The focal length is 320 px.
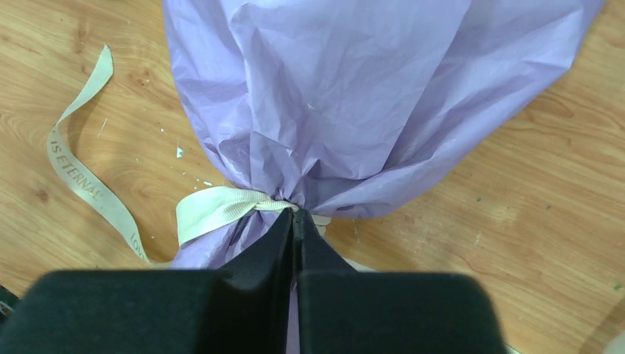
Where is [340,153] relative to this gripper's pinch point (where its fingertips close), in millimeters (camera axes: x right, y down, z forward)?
(25, -33, 49)

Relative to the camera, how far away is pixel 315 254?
8.9 cm

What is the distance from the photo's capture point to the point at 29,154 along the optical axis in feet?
1.11

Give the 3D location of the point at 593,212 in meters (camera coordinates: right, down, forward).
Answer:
(0.196, 0.025, 0.216)

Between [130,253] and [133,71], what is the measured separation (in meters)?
0.18

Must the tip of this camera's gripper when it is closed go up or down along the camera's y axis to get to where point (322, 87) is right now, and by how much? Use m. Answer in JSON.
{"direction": "up", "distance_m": 0.073}

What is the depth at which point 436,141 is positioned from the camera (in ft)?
0.65

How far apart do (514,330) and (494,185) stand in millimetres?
106

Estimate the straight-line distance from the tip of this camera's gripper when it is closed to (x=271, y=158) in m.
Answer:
0.04

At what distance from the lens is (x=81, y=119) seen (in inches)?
12.68

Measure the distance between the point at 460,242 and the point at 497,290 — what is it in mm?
43

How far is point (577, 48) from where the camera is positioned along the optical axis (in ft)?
0.68

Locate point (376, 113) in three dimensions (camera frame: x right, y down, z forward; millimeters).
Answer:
(42, -39, 197)

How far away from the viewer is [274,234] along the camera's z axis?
106 millimetres

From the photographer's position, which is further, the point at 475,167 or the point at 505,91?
the point at 475,167

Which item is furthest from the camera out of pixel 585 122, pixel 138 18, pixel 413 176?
pixel 138 18

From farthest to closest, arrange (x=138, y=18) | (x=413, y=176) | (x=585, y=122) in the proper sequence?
(x=138, y=18)
(x=585, y=122)
(x=413, y=176)

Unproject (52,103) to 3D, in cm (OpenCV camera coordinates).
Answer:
(-27.1, -7.6, 33.1)

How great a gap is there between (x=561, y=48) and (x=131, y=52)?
356 mm

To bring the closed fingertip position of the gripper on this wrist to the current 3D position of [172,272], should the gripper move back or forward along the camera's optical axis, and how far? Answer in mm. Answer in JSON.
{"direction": "back", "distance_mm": 116}

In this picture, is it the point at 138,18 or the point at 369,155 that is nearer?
the point at 369,155

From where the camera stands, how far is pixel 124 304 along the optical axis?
3.1 cm

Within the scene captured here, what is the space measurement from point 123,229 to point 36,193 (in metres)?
0.12

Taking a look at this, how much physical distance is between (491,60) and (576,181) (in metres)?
0.10

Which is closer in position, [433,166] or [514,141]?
[433,166]

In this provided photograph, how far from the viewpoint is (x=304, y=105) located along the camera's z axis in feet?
0.64

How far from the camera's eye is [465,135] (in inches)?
7.53
